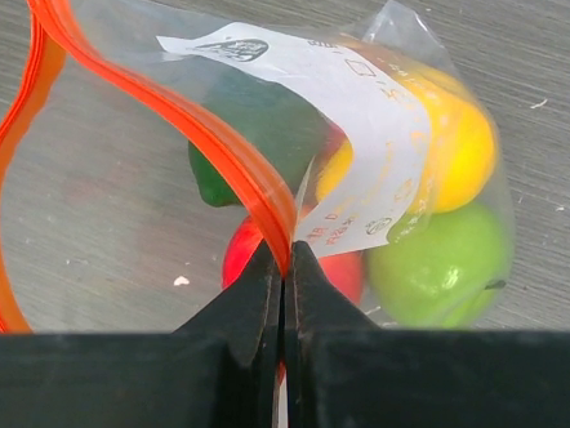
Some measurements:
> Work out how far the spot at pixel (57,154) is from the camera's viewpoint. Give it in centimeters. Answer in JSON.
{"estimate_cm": 36.8}
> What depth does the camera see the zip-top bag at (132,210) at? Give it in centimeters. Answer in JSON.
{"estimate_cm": 35.7}
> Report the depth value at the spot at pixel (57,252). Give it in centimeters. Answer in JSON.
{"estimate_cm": 35.9}
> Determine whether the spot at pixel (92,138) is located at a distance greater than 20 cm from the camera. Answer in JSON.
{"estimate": true}
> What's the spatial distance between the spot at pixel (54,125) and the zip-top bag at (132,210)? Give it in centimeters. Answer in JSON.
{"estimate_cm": 8.9}
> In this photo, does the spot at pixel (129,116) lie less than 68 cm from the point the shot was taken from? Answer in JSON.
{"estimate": true}
